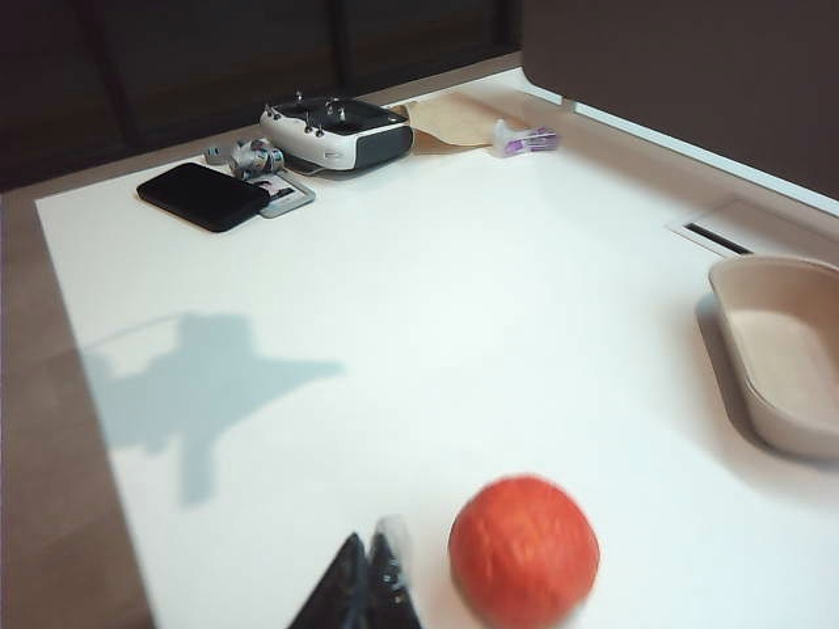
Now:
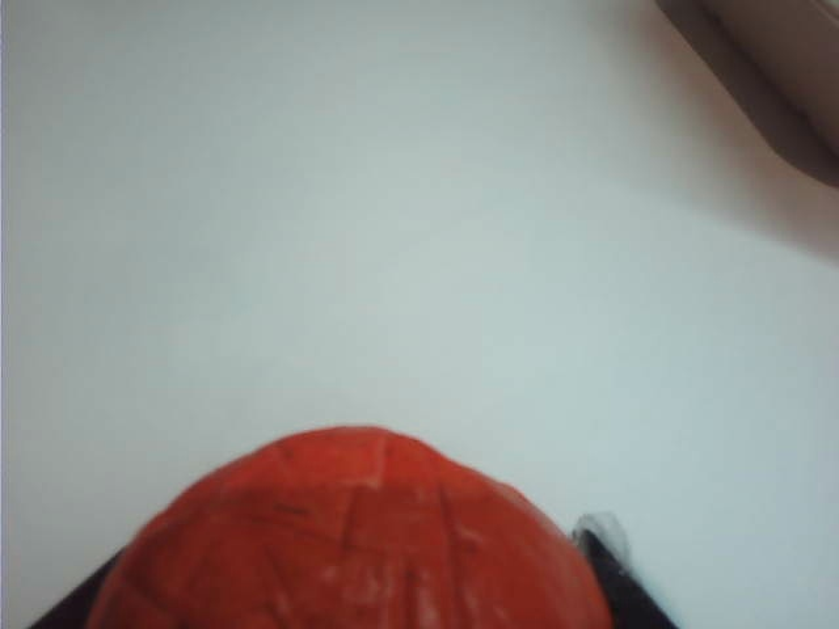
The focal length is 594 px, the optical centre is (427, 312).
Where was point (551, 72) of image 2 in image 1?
[632, 346]
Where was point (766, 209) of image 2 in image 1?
[712, 444]
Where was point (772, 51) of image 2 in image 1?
[737, 370]
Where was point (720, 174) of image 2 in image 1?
[697, 422]
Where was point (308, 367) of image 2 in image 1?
[501, 459]
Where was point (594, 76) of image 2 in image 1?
[653, 355]
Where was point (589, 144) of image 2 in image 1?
[641, 391]
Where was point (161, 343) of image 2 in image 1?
[439, 432]
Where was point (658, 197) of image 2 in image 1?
[666, 425]
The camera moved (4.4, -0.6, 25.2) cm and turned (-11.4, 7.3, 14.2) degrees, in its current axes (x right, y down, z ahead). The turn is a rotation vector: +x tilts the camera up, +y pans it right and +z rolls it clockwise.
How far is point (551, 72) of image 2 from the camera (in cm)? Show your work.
Match in image 1: (632, 346)
Lens distortion: small
With the camera's turn undone = (632, 346) rotated by (11.4, -7.3, -14.2) degrees = (541, 188)
Parallax in y = 188 − 72 = 116 px
Pixels from centre = 188 − 312 = -124 px
Depth = (focal length × move down − pixels from centre × move ahead) ÷ parallax = (594 × (-0.6) − (-124) × 25.2) ÷ 116 = (-356.4 − (-3124.8)) ÷ 116 = 2768.4 ÷ 116 = 23.9 cm
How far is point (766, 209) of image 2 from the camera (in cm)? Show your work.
Match in image 1: (712, 444)
Lens distortion: small
With the camera's turn undone = (712, 444) rotated by (11.4, -7.3, -14.2) degrees = (629, 261)
Parallax in x = 629 − 766 = -137 px
Pixels from centre = 629 − 427 = 202 px
Depth = (focal length × move right − pixels from centre × move ahead) ÷ parallax = (594 × 4.4 − 202 × 25.2) ÷ (-137) = (2613.6 − 5090.4) ÷ (-137) = -2476.8 ÷ (-137) = 18.1 cm
